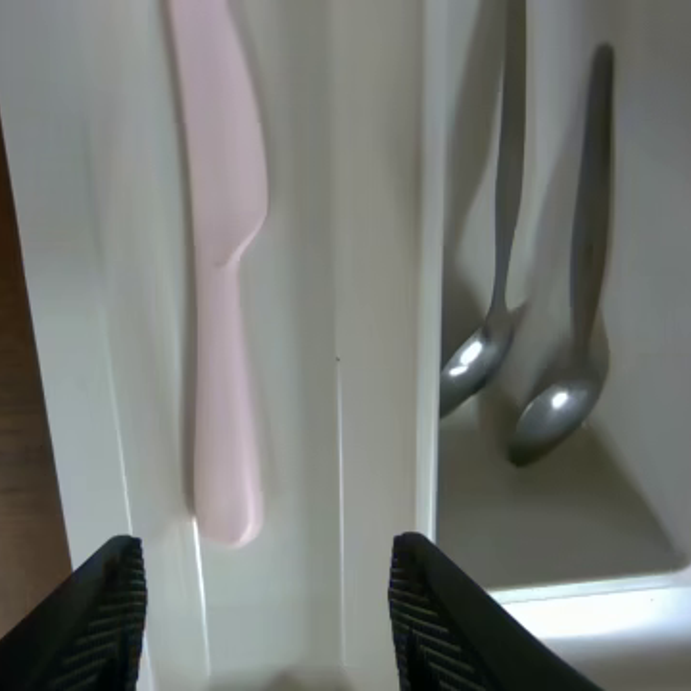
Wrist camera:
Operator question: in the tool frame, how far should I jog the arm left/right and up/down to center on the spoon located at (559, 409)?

You'd move 9.7 cm to the right and 3.8 cm down.

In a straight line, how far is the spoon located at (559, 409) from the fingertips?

I estimate 14.9 cm.

